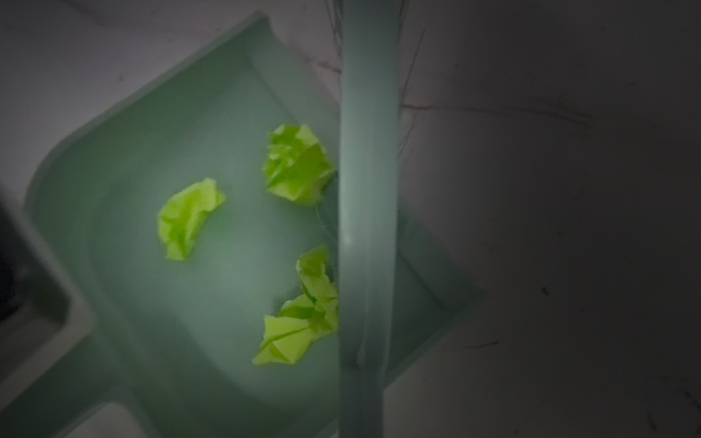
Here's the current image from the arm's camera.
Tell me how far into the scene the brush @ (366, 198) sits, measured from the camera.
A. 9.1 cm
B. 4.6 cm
A
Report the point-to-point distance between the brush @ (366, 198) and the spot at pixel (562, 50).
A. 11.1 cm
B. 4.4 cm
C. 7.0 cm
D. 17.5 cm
D
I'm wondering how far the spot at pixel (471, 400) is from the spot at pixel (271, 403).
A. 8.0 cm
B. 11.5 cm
A
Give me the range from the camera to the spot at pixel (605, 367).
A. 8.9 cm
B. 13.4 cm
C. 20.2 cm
C
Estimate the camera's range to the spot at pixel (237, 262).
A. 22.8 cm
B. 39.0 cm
A
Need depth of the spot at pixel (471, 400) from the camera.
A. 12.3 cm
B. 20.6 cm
B
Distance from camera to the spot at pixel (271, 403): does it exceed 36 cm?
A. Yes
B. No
B
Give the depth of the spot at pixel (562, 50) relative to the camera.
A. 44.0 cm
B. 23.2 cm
B
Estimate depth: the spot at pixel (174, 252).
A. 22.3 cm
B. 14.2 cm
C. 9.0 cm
A
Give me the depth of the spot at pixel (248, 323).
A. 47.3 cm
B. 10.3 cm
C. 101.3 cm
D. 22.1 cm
D
